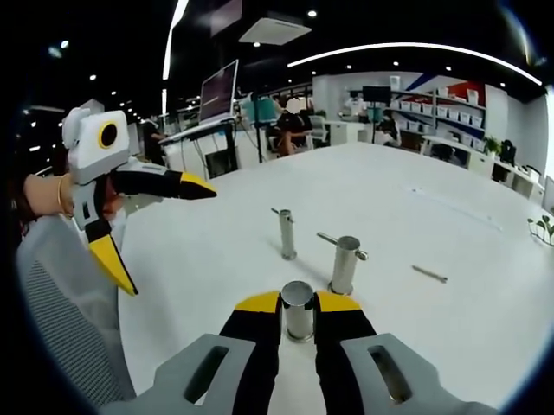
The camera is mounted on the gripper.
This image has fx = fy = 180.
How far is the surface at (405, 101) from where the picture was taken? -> 3.776 m.
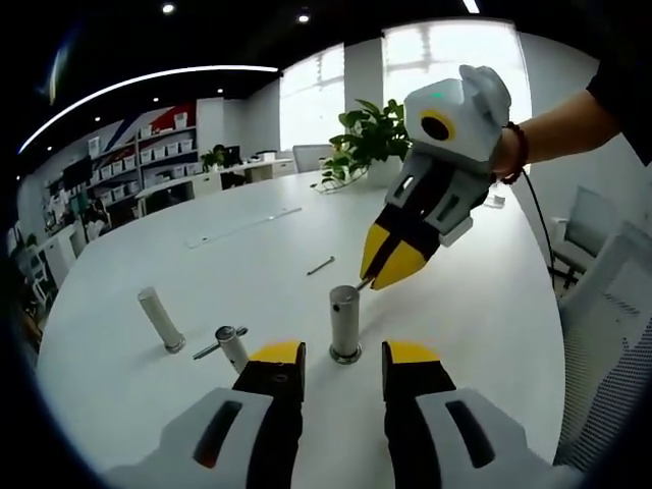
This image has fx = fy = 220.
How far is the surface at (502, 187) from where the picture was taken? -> 1.142 m.
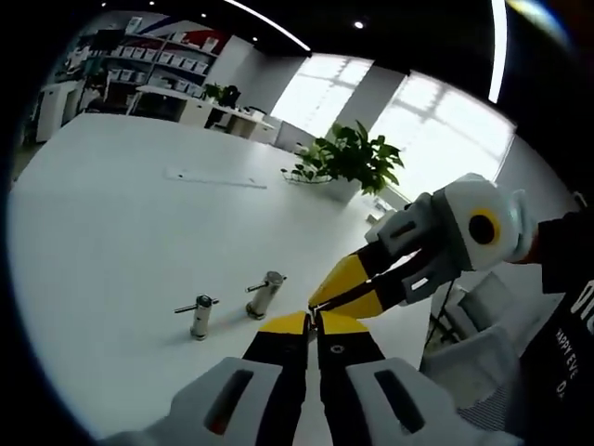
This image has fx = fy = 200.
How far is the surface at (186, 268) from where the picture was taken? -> 0.206 m.
